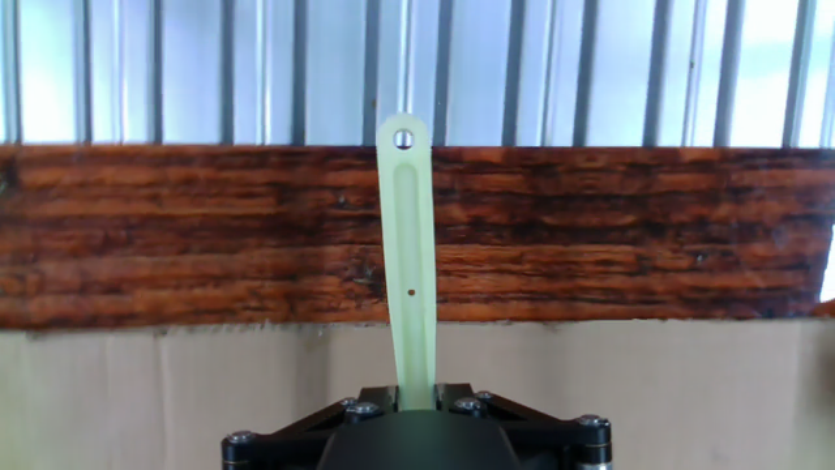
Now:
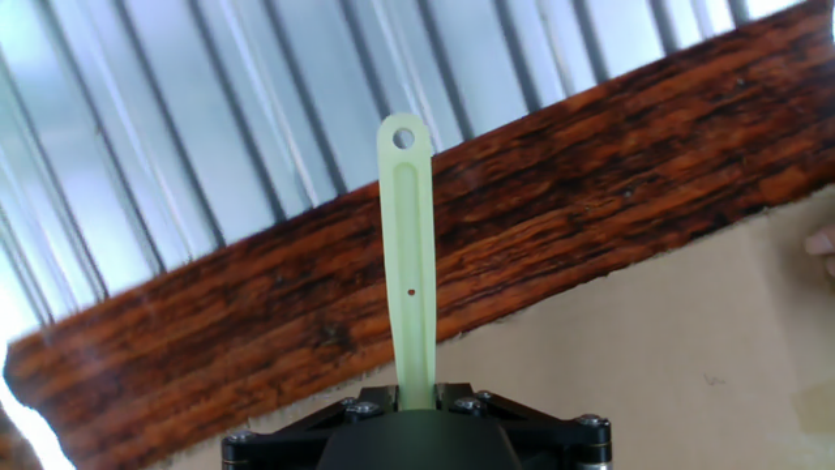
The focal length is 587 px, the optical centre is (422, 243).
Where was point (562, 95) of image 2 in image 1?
[679, 143]
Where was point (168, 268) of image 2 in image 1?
[238, 141]
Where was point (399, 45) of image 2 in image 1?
[556, 29]
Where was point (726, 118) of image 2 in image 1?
[810, 226]
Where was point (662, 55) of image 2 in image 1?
[779, 145]
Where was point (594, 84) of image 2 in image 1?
[711, 145]
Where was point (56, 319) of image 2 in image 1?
[95, 141]
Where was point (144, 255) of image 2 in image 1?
[219, 118]
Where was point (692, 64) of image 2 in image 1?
[802, 165]
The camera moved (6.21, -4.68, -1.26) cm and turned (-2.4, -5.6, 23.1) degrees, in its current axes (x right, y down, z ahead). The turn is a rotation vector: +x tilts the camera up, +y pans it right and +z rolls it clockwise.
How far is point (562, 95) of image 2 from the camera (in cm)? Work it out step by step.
In image 1: (679, 143)
Lens distortion: small
Without the rotation = (679, 143) rotated by (2.4, 5.6, -23.1) degrees = (683, 3)
Parallax in x = 683 - 562 = 121 px
Pixels from centre = 683 - 422 = 261 px
Depth = (focal length × move right - pixels from centre × move ahead) / parallax = (587 × 6.21 - 261 × (-1.26)) / 121 = (3645.27 - (-328.86)) / 121 = 3974.13 / 121 = 32.8 cm
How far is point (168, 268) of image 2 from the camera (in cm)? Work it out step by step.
In image 1: (238, 141)
Lens distortion: small
Without the rotation = (238, 141) rotated by (2.4, 5.6, -23.1) degrees = (268, 187)
Parallax in x = 268 - 168 = 100 px
Pixels from centre = 268 - 422 = -154 px
Depth = (focal length × move right - pixels from centre × move ahead) / parallax = (587 × 6.21 - (-154) × (-1.26)) / 100 = (3645.27 - 194.04) / 100 = 3451.23 / 100 = 34.5 cm
